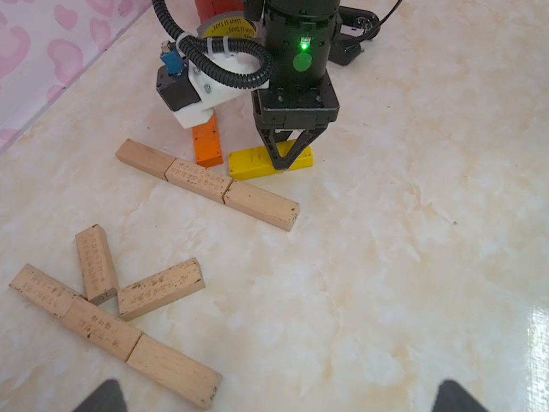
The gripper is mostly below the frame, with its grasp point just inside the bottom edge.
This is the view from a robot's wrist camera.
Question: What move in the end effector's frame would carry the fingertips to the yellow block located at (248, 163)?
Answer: left by 1.3 in, then down by 2.3 in, then forward by 11.6 in

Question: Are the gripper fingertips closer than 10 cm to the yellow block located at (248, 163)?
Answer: no

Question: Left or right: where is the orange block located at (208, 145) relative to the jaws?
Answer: left

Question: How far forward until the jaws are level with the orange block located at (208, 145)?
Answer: about 12.8 in

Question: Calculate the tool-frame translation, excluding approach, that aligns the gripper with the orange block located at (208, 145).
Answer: left by 3.2 in, then down by 1.9 in

